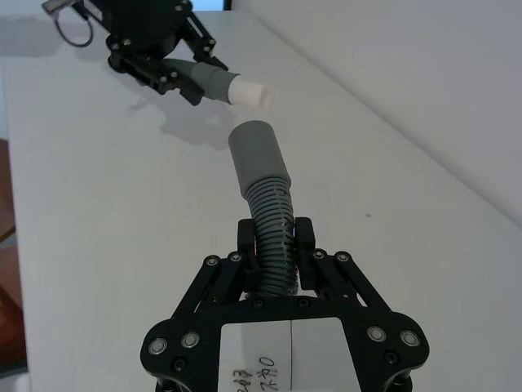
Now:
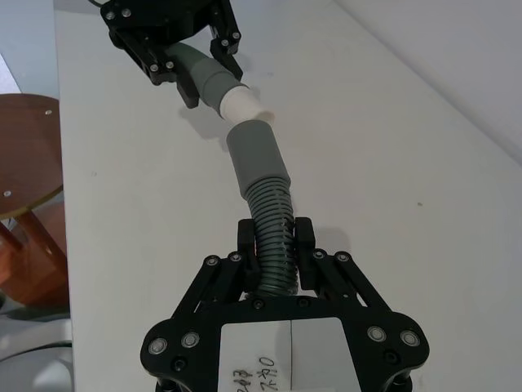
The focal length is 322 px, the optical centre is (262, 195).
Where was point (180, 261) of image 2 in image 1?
[128, 300]
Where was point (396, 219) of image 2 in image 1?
[334, 232]
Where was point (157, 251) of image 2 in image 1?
[103, 293]
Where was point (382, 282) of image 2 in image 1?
hidden
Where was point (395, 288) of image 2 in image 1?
hidden
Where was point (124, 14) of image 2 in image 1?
moved
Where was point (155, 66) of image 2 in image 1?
moved
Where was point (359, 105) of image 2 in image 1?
[291, 132]
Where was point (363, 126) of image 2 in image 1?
[297, 150]
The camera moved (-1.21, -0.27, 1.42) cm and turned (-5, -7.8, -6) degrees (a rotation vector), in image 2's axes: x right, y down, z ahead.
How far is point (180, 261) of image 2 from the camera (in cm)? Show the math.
Same point in image 1: (128, 300)
Lens distortion: small
Without the rotation = (128, 300) rotated by (5, 7.8, 6) degrees = (171, 254)
Disparity in x = 171 − 180 = -9 px, too small to triangulate
Depth by eye ≈ 27.0 cm
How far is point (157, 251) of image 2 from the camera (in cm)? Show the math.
Same point in image 1: (103, 293)
Lens distortion: small
Without the rotation = (103, 293) rotated by (5, 7.8, 6) degrees = (150, 245)
Disparity in x = 150 − 157 = -7 px, too small to triangulate
Depth by eye ≈ 27.5 cm
